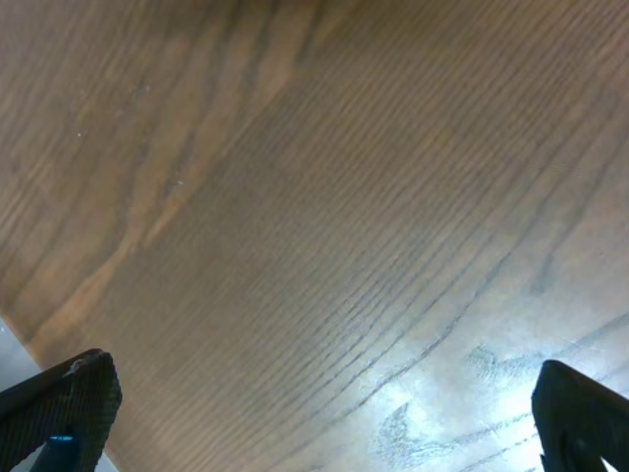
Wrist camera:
Work out how far pixel (243, 55) is from the camera's viewpoint. Approx. 247 millimetres
How far is pixel (49, 151) from where the picture was taken? Approx. 285 millimetres
Give me the depth of pixel (535, 257). Approx. 233 millimetres
Taking depth into account, what's the distance between pixel (243, 55) and pixel (378, 221)? Approx. 121 millimetres
Tell me how far into the scene pixel (333, 65) sits, measured from the camera. Approx. 238 millimetres
Depth to pixel (229, 66), please. Approx. 250 millimetres
